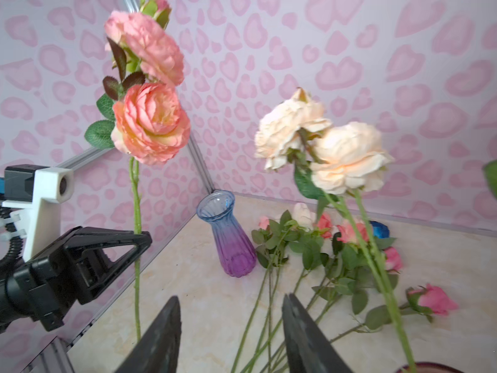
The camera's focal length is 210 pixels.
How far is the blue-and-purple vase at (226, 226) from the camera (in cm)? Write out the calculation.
Real size ≈ 22.9 cm
Edges: (210, 193), (248, 273)
Apparent size = sqrt((248 - 210)^2 + (273 - 193)^2) = 89 px
Distance = focal length * real size / apparent size = 210 * 22.9 / 89 = 54.0 cm
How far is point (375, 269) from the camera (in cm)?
19.4
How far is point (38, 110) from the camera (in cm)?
56.3
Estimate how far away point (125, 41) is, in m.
0.171
